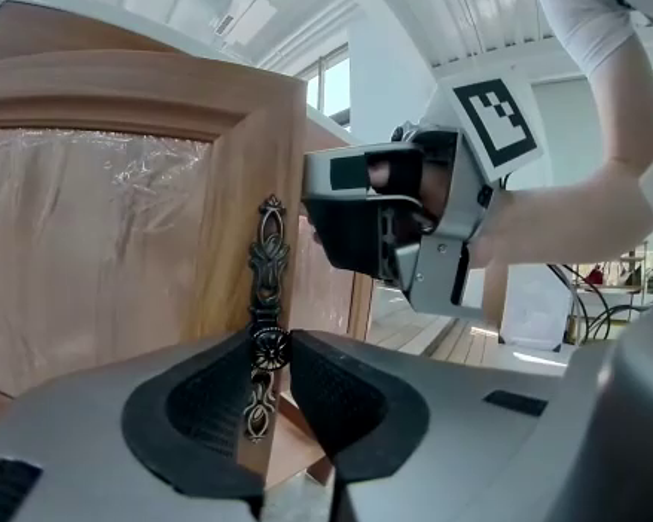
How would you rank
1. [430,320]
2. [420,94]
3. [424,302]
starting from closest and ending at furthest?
[424,302]
[430,320]
[420,94]

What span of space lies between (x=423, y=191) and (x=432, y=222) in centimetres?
2.2

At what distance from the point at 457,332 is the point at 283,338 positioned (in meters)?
1.91

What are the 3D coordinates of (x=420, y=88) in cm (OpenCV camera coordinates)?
(144.7, -229.3, 259.2)

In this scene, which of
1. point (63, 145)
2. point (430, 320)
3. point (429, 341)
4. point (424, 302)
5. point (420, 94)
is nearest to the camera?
point (63, 145)

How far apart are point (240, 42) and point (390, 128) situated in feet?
15.48

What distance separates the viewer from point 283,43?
3744mm

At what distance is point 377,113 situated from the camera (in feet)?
9.93

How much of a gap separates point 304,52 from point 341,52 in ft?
2.93

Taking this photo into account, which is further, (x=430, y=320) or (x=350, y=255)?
(x=430, y=320)

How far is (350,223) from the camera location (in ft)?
0.55

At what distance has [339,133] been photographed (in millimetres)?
331

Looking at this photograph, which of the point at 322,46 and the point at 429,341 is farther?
the point at 322,46

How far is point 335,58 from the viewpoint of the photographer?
384.8 centimetres

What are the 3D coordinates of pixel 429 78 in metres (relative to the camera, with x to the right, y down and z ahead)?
(1.437, -2.186, 2.267)

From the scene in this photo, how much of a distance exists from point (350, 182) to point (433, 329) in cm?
147.2

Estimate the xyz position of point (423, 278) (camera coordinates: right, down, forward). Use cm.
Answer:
(6.7, 1.3, 15.9)

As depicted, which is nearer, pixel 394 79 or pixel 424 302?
pixel 424 302

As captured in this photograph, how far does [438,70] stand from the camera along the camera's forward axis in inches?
89.77

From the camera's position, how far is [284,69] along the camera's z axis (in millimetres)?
4353

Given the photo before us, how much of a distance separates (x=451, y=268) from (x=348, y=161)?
10.1 centimetres

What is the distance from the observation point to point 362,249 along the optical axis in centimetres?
17.8

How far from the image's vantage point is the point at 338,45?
372.0 centimetres
